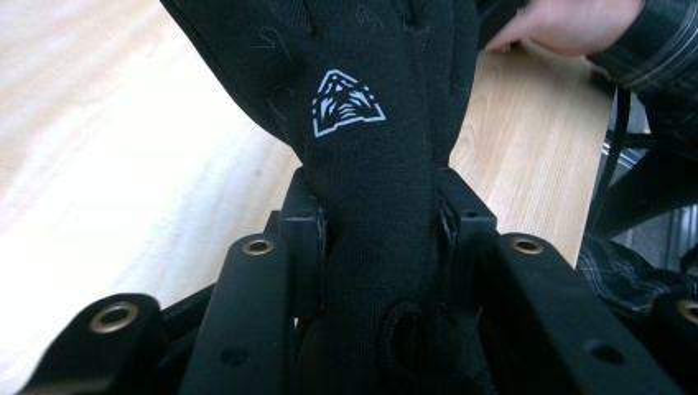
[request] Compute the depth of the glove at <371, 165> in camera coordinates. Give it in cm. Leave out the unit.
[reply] 8.7
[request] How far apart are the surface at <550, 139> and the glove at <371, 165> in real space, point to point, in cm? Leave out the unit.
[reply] 28.3
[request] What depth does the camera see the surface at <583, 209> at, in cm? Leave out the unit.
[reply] 28.9
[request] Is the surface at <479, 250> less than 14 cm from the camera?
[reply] Yes
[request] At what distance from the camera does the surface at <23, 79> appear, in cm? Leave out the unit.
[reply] 22.6
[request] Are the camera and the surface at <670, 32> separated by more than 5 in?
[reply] Yes
